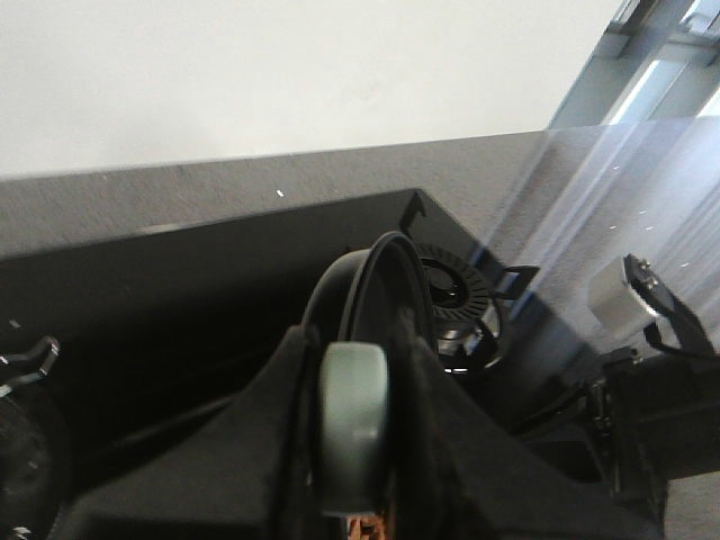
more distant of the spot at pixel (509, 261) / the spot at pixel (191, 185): The spot at pixel (509, 261)
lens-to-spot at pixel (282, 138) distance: 0.68 m
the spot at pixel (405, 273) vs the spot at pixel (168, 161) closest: The spot at pixel (405, 273)
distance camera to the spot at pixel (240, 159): 0.66 m
